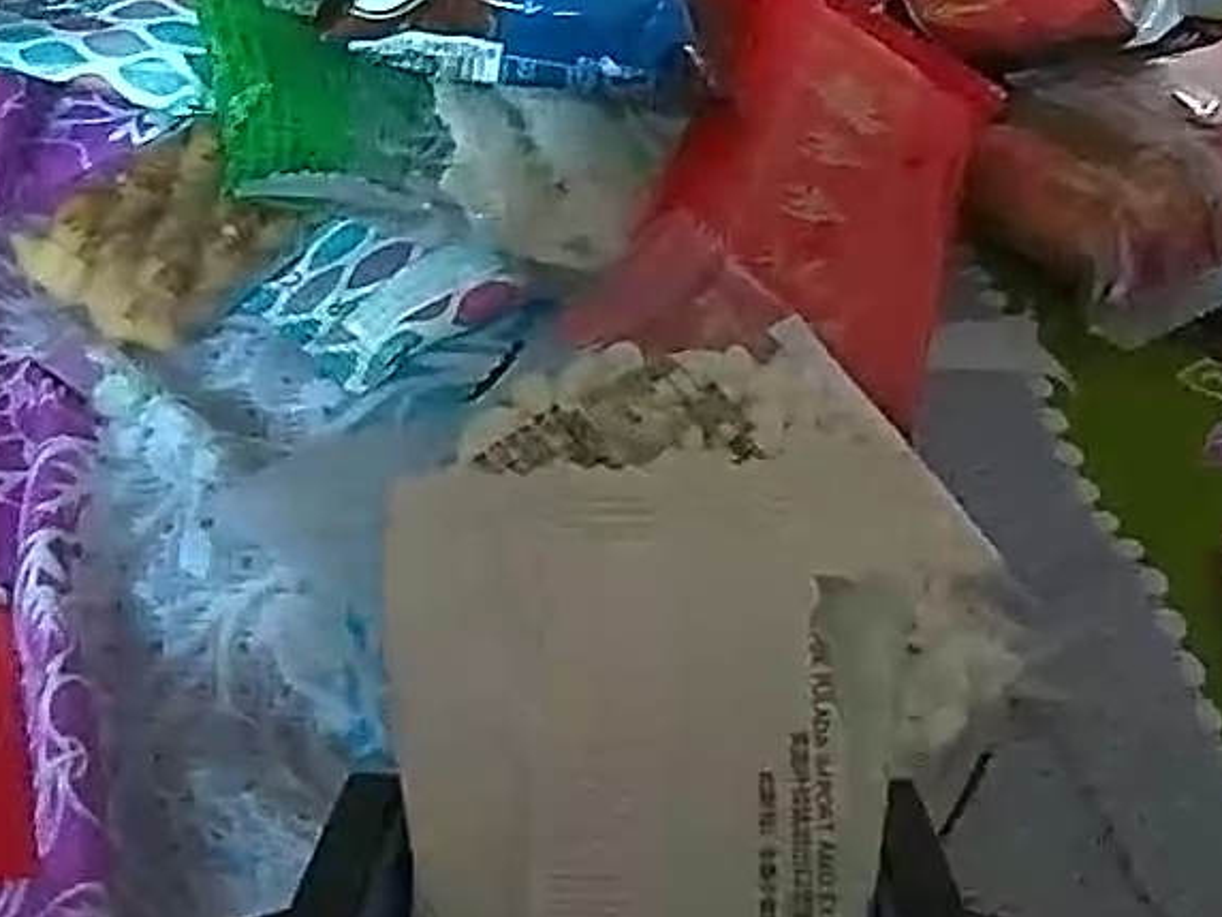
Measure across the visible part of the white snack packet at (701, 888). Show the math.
Real size ≈ 3.6 cm
Edges: (417, 876), (867, 895)
Size in pixels = √((867 - 417)² + (895 - 876)²) = 450 px
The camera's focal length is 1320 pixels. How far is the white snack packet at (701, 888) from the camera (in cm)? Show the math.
Distance = focal length · real size / size in pixels = 1320 · 3.6 / 450 = 10.6 cm
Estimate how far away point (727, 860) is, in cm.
9.9
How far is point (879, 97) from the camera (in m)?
0.249
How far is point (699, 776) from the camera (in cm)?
10.1
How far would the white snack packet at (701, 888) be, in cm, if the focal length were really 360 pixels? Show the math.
Distance = focal length · real size / size in pixels = 360 · 3.6 / 450 = 2.9 cm
